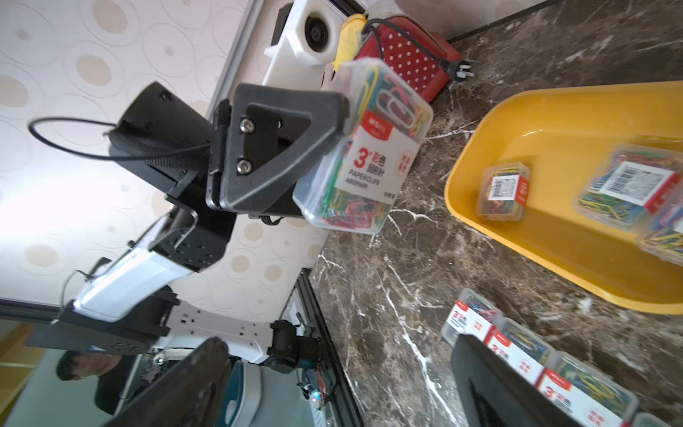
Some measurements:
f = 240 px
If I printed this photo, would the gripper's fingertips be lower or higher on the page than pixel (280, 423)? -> The gripper's fingertips are higher in the photo.
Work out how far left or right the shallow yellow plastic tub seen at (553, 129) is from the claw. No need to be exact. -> About 268 millimetres right.
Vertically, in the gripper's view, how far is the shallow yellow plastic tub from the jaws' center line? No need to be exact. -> 40 millimetres up relative to the gripper axis.
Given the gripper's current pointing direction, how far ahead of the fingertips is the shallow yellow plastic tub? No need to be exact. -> 254 millimetres along the approach axis.
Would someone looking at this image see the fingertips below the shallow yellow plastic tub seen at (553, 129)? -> Yes.
